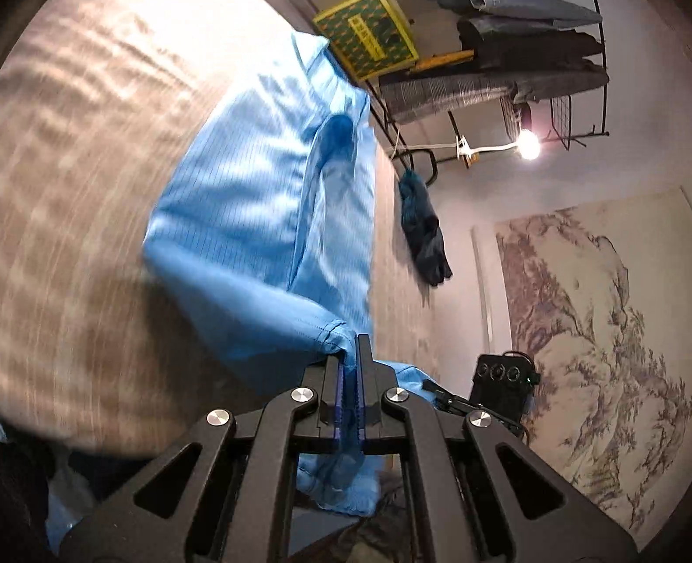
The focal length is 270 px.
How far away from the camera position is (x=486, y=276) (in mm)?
1359

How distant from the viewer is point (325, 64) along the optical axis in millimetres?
361

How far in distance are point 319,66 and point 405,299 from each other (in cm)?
50.0

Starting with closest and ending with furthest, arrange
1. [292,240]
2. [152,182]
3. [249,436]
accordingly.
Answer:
[249,436] < [152,182] < [292,240]

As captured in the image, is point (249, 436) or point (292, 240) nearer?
point (249, 436)

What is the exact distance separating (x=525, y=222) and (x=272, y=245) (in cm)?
166.8

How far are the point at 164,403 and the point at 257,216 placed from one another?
16.1cm

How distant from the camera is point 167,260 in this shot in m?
0.130

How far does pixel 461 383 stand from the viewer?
113.9 centimetres

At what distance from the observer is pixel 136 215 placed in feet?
0.459

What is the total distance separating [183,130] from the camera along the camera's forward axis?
0.173m

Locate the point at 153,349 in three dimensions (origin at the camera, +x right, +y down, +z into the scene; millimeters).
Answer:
(-123, 44, 135)

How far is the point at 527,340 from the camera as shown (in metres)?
1.059

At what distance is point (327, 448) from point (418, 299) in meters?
0.659

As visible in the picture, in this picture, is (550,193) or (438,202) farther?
(438,202)

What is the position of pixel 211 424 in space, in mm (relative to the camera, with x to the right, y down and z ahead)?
(-39, 42, 63)

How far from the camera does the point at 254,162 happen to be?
0.218 metres

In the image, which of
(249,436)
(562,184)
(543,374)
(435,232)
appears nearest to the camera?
(249,436)

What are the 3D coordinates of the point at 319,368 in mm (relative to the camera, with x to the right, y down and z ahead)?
(-10, 33, 98)

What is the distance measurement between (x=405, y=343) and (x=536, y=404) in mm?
961

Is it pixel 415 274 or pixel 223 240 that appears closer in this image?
pixel 223 240

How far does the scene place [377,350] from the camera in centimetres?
42.8

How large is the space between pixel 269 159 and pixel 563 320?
1.408 meters
